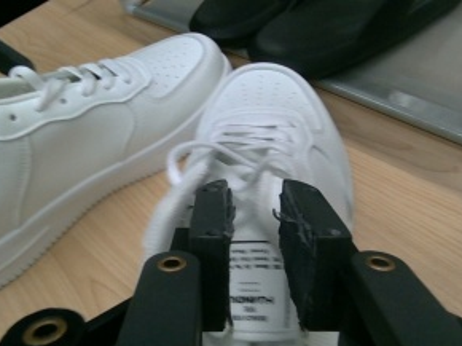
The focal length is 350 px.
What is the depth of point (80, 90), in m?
0.22
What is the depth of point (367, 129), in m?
0.27
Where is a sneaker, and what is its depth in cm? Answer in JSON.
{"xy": [53, 137], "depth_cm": 21.4}
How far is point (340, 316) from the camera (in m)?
0.08
